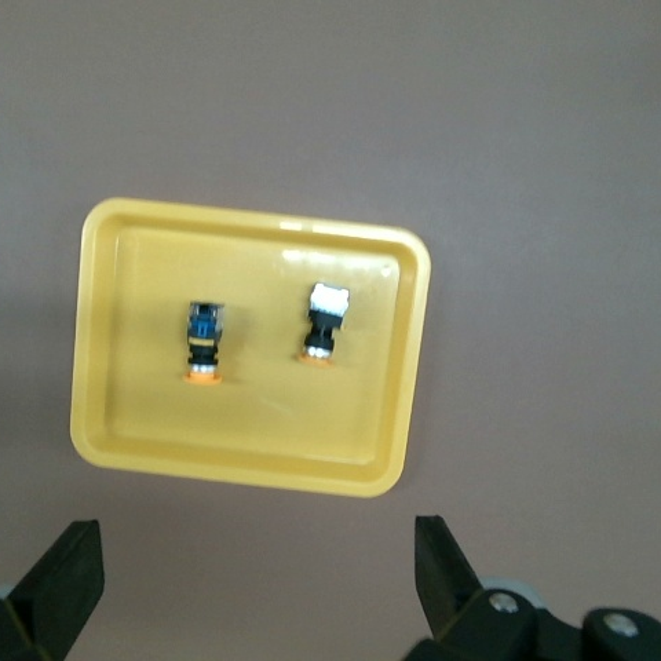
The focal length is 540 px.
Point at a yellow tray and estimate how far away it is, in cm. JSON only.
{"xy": [288, 423], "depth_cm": 54.8}
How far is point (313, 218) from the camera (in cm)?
52.4
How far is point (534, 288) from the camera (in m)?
0.52
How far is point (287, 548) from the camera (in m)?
0.56
